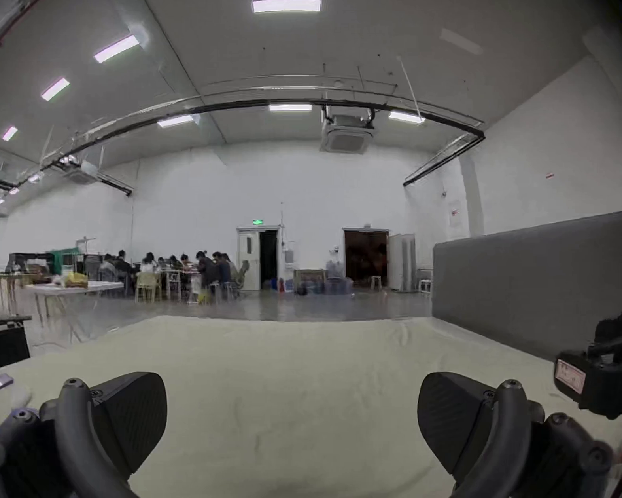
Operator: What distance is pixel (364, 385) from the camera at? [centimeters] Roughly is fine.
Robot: Estimated at 59 cm.
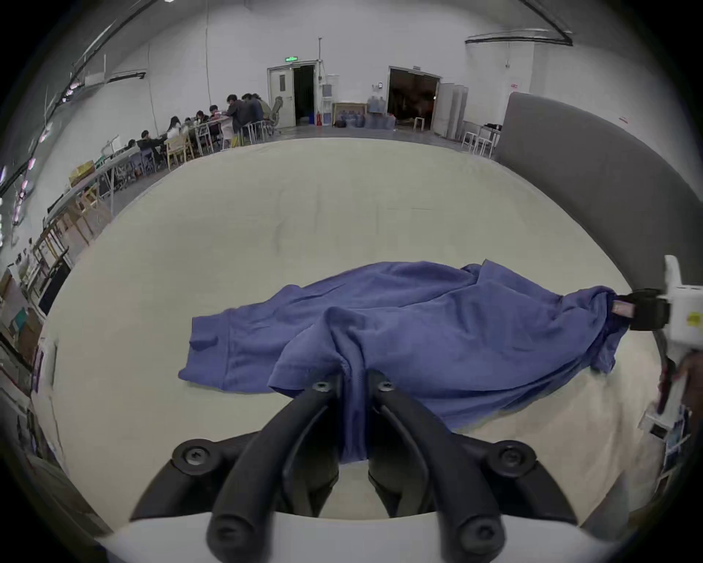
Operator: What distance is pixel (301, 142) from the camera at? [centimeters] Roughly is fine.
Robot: Estimated at 86 cm.
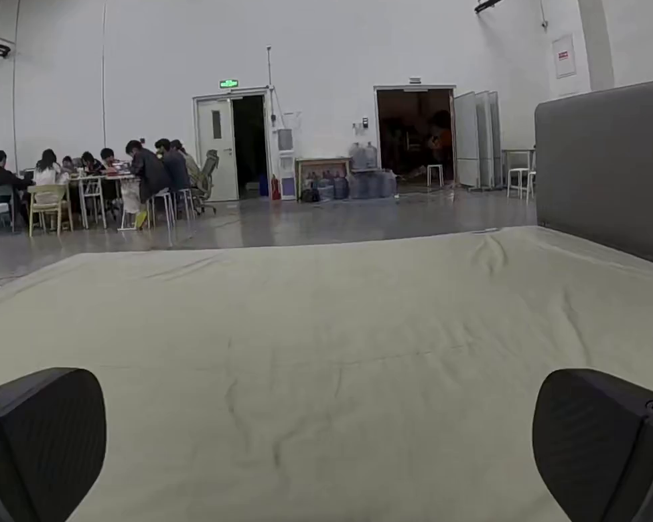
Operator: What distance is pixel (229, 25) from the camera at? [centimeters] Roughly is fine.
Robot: Estimated at 613 cm.
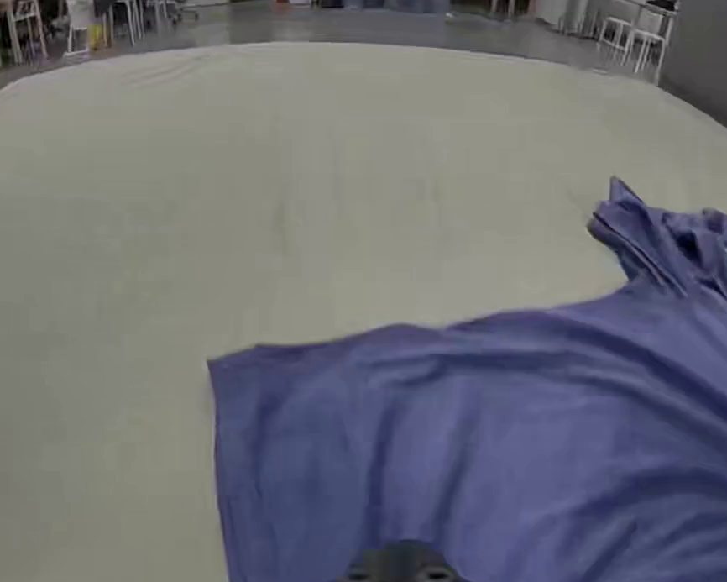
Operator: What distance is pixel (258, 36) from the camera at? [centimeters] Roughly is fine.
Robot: Estimated at 391 cm.
